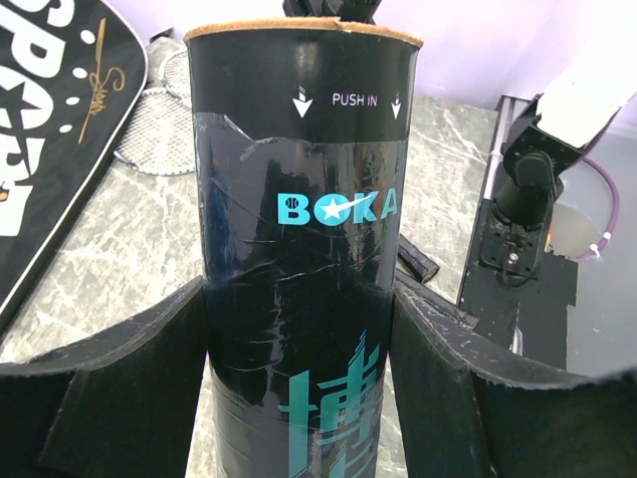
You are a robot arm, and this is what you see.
depth reading for point (483, 411) (centimeters): 6
viewer distance to point (396, 291) (centimeters): 13
depth at point (262, 45) (centimeters): 9
distance between point (262, 45) and point (483, 411) (centimeters): 9
point (256, 319) distance from viewpoint (centimeters): 11
